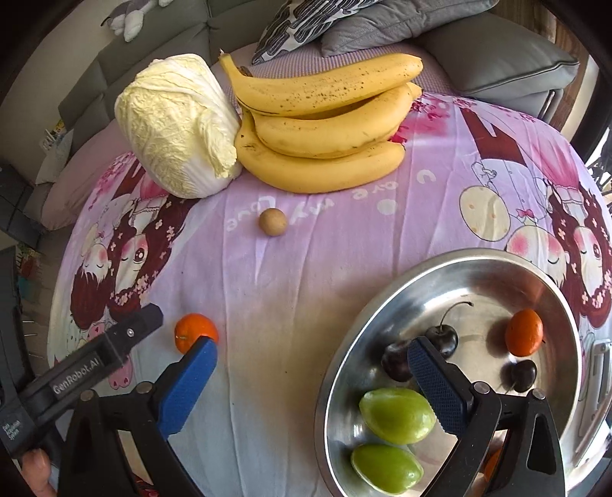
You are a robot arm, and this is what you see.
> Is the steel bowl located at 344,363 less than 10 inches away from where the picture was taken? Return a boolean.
true
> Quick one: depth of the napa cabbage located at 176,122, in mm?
about 132 millimeters
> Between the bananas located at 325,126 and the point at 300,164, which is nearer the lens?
the bananas located at 325,126
